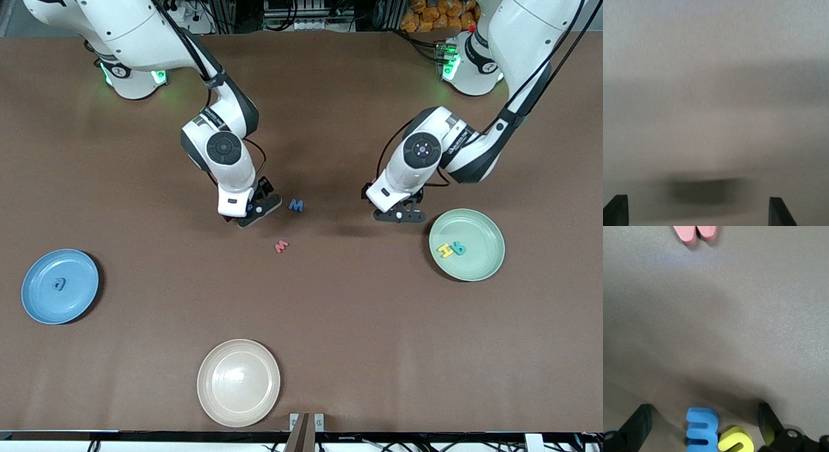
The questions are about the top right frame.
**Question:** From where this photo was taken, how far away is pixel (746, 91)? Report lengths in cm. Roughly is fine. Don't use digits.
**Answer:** Sixteen centimetres

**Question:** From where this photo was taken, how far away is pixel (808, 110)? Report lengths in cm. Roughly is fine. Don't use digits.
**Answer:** Seventeen centimetres

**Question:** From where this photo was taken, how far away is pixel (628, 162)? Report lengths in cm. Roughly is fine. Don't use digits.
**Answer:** Seventeen centimetres

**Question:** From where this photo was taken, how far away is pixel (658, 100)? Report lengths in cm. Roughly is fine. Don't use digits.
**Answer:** Sixteen centimetres

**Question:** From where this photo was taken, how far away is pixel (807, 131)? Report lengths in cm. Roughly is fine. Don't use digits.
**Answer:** Seventeen centimetres

